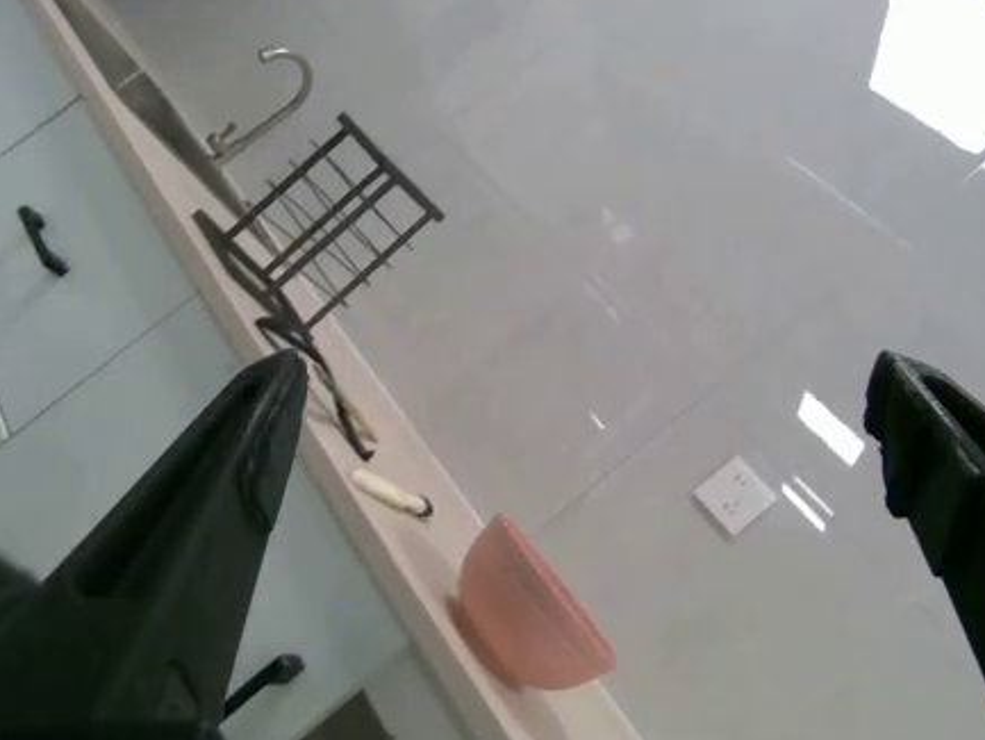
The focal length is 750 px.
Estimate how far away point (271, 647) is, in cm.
52.8
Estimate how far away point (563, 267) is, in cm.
133.3
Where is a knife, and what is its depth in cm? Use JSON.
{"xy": [392, 495], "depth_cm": 59.9}
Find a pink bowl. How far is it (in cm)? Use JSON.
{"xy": [533, 602], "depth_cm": 50.5}
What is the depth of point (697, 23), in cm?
145.4
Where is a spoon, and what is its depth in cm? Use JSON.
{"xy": [328, 392], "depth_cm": 68.5}
